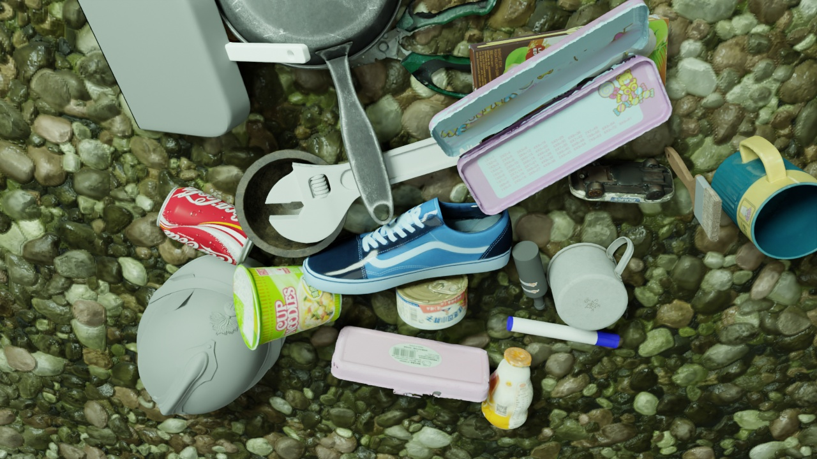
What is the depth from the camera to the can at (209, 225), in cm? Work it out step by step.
Edges: (161, 205), (250, 243)
True span across the line of sight ≈ 11.3 cm
Span in the image = √((250 − 161)² + (243 − 205)²) = 97 px
Focal length ≈ 590 px
Distance from the camera = focal length × true span ÷ span in the image = 590 × 11.3 ÷ 97 = 68.7 cm
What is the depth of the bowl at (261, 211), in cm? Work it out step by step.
Edges: (238, 221), (344, 221)
True span across the line of sight ≈ 12.0 cm
Span in the image = 344 − 238 = 106 px
Distance from the camera = focal length × true span ÷ span in the image = 590 × 12.0 ÷ 106 = 66.8 cm
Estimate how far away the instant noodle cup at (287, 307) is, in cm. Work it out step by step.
Edges: (234, 307), (341, 307)
True span across the line of sight ≈ 12.7 cm
Span in the image = 341 − 234 = 107 px
Distance from the camera = focal length × true span ÷ span in the image = 590 × 12.7 ÷ 107 = 70.0 cm
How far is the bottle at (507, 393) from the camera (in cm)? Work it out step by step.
Edges: (523, 348), (497, 427)
True span across the line of sight ≈ 11.0 cm
Span in the image = √((523 − 497)² + (427 − 348)²) = 83 px
Distance from the camera = focal length × true span ÷ span in the image = 590 × 11.0 ÷ 83 = 78.2 cm
